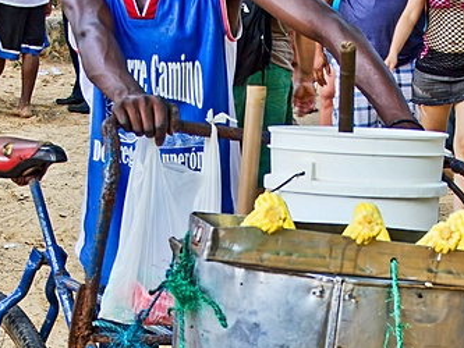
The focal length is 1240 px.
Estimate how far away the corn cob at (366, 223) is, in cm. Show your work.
Endpoints: (342, 233), (389, 233)
Real span ≈ 7.7 cm
Span in pixels = 389 − 342 = 47 px
Distance from the camera = focal length × real span / span in pixels = 1240 × 7.7 / 47 = 203.1 cm
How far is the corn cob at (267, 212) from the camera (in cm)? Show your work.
Endpoints: (241, 225), (294, 225)
Real span ≈ 8.8 cm
Span in pixels = 294 − 241 = 53 px
Distance from the camera = focal length × real span / span in pixels = 1240 × 8.8 / 53 = 205.9 cm
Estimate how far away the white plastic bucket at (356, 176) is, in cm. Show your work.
Endpoints: (265, 178), (450, 194)
Real span ≈ 33.0 cm
Span in pixels = √((450 − 265)² + (194 − 178)²) = 186 px
Distance from the camera = focal length × real span / span in pixels = 1240 × 33.0 / 186 = 220.0 cm
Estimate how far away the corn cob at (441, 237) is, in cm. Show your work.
Endpoints: (447, 221), (421, 246)
Real span ≈ 5.9 cm
Span in pixels = √((447 − 421)² + (246 − 221)²) = 36 px
Distance from the camera = focal length × real span / span in pixels = 1240 × 5.9 / 36 = 203.2 cm
